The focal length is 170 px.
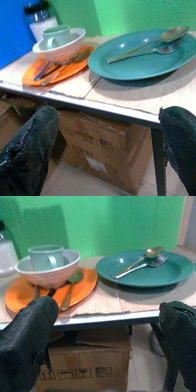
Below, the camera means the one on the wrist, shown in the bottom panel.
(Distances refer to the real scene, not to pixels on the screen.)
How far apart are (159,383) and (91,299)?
75.8cm

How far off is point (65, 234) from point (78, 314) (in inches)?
13.13

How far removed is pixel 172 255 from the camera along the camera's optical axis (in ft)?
1.488

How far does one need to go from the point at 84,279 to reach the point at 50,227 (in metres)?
0.236

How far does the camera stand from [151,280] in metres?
0.393

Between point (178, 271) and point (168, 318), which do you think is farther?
point (178, 271)

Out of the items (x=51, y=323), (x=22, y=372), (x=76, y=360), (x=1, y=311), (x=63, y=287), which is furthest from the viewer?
(x=76, y=360)

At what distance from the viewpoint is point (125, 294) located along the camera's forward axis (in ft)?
1.178

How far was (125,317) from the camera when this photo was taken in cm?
29.8

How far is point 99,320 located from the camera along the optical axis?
11.67 inches

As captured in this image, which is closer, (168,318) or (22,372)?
(22,372)

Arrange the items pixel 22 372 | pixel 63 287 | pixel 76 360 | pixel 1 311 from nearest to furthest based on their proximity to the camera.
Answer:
pixel 22 372 < pixel 1 311 < pixel 63 287 < pixel 76 360

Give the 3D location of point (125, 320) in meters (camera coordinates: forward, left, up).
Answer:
(0.297, -0.049, -0.048)

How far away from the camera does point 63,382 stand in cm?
55.6

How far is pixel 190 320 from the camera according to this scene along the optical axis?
0.074m

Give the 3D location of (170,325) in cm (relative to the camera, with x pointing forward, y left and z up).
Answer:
(8.9, -3.8, -1.7)

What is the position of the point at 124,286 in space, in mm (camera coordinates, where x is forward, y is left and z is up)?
(385, -60, 16)

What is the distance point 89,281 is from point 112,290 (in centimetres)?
6.1

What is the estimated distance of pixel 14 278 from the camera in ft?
1.624

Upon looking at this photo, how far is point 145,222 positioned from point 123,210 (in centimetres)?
8.4

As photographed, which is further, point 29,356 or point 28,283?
point 28,283

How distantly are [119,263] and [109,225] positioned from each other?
0.146 meters

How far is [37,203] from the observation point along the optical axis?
490 mm
